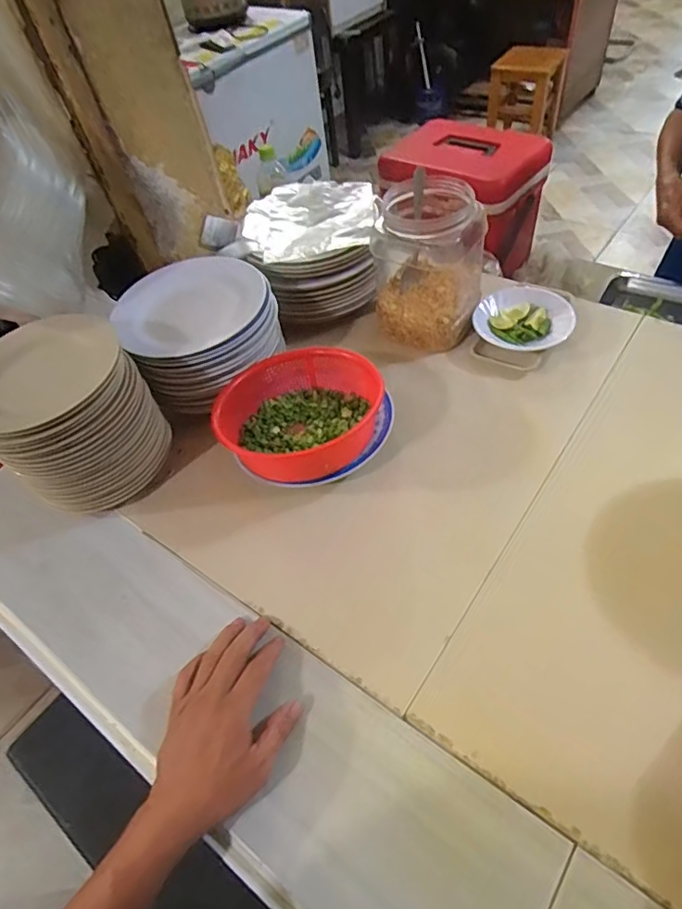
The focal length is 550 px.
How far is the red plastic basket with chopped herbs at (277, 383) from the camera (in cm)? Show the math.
Opposite edges: (210, 415), (377, 414)
Physical size ≈ 19.7 cm
Size in the image = √((377 - 210)² + (415 - 414)²) = 167 px
Distance from the camera = focal length × physical size / size in the image = 550 × 19.7 / 167 = 64.9 cm
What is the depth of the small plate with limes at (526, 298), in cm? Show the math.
Opposite edges: (471, 318), (577, 318)
Physical size ≈ 14.0 cm
Size in the image = 577 - 471 = 106 px
Distance from the camera = focal length × physical size / size in the image = 550 × 14.0 / 106 = 72.6 cm
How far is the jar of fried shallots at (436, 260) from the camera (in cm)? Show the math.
Opposite edges: (436, 176), (417, 351)
Physical size ≈ 23.2 cm
Size in the image = √((436 - 417)² + (351 - 176)²) = 176 px
Distance from the camera = focal length × physical size / size in the image = 550 × 23.2 / 176 = 72.5 cm
